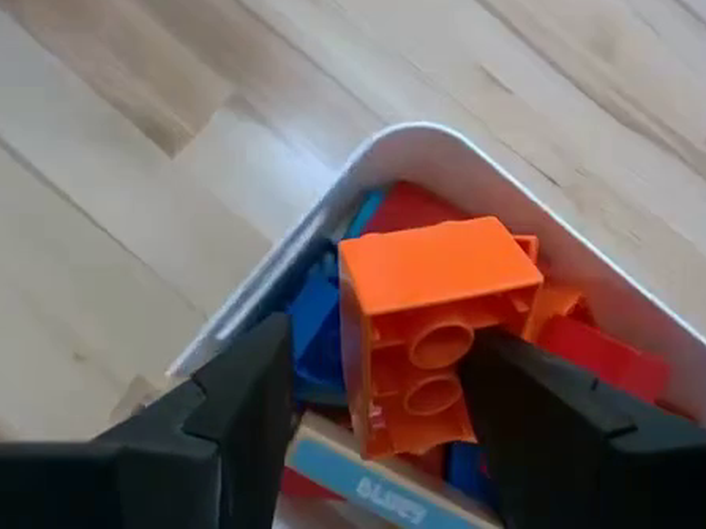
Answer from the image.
**Question:** What's the straight-line gap from fingertip to the orange block located at x=439, y=281? Roughly is fine.
**Answer:** 26 mm from the fingertips.

**Question:** What's the straight-line gap from fingertip to the red block located at x=629, y=368? Roughly is fine.
**Answer:** 99 mm from the fingertips.

